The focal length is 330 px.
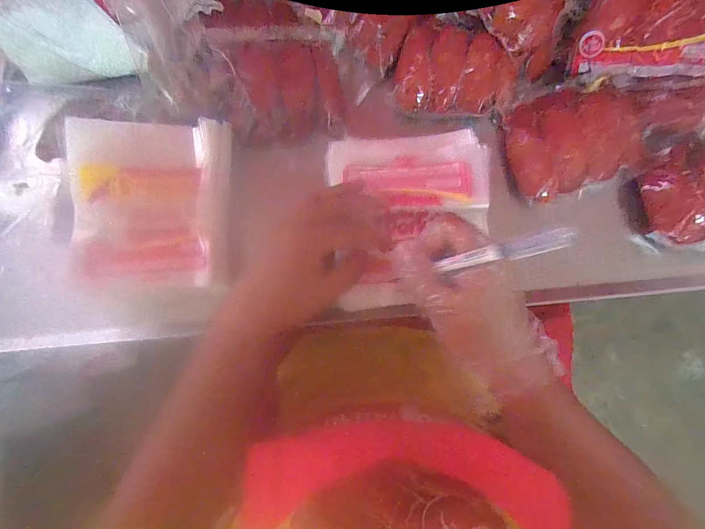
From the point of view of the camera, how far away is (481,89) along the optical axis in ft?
1.164

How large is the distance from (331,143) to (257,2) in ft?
0.653

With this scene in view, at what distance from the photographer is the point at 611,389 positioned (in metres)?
1.056

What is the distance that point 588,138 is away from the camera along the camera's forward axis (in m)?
0.325

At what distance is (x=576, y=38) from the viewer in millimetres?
331

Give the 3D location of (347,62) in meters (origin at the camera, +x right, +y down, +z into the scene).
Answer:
(-0.006, -0.227, 0.376)

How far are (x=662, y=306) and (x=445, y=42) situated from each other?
112.0 cm

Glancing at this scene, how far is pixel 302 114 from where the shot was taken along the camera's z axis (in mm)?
363

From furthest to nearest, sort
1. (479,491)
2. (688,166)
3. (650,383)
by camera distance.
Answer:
(650,383) → (688,166) → (479,491)

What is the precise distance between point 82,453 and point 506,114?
24.11 inches

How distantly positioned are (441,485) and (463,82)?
38.6 centimetres

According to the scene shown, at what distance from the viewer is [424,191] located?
346 mm

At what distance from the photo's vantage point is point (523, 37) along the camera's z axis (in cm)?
34.0

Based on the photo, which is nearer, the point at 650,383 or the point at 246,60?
the point at 246,60

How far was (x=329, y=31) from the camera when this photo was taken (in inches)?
14.86

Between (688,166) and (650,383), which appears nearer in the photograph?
(688,166)

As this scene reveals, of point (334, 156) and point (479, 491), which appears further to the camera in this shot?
point (334, 156)

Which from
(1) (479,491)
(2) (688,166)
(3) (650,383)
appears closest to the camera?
(1) (479,491)

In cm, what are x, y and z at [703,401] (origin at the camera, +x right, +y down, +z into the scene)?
(107.1, 41.9, 102.1)

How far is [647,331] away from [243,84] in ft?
4.235

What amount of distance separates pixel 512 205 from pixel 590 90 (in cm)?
13.6

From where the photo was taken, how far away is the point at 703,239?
1.056 ft

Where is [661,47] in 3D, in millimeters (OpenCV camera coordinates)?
(282, -197, 305)
